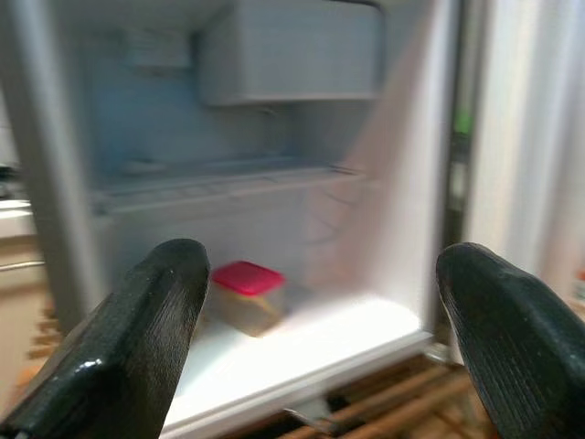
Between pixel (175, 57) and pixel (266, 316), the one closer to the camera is pixel (266, 316).
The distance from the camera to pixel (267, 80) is 40 centimeters.
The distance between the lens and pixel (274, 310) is 47 centimeters.
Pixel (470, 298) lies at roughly 8 centimeters from the camera.
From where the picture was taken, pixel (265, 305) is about 46 centimeters away.
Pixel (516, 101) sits 34 centimeters from the camera.
